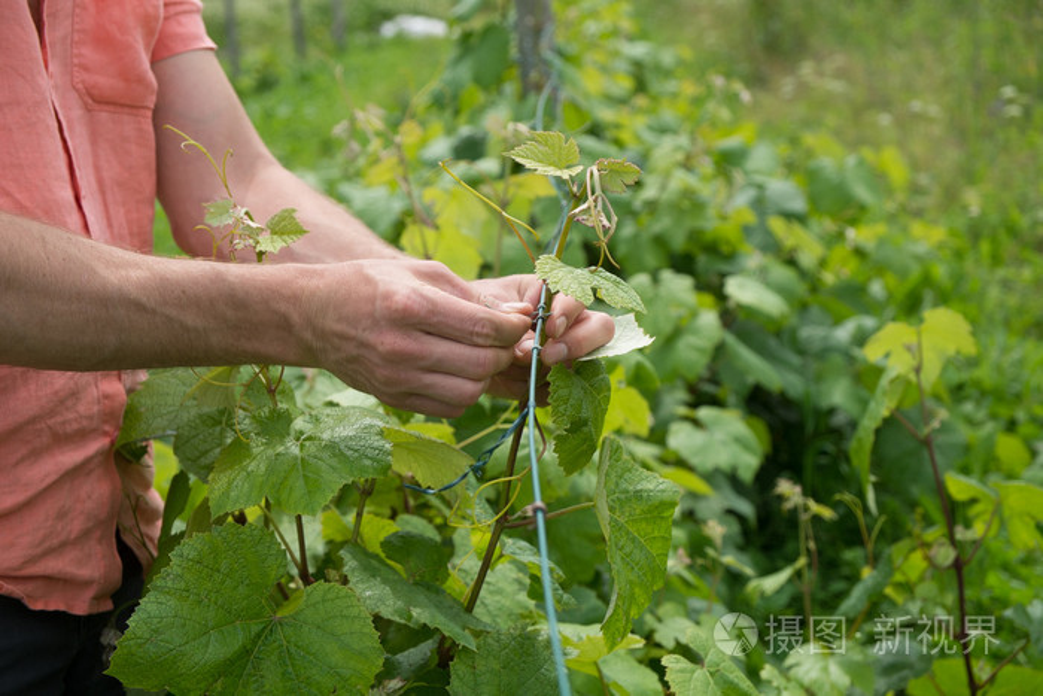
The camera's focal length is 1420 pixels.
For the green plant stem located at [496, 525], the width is 0.7 cm.
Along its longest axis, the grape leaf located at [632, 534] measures 12.6 cm.
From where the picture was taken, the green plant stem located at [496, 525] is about 95.2 cm away.
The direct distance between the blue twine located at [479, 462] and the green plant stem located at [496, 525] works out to 5.1 cm.
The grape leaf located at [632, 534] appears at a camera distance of 91.0 cm.
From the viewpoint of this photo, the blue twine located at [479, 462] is 92.8 cm away.
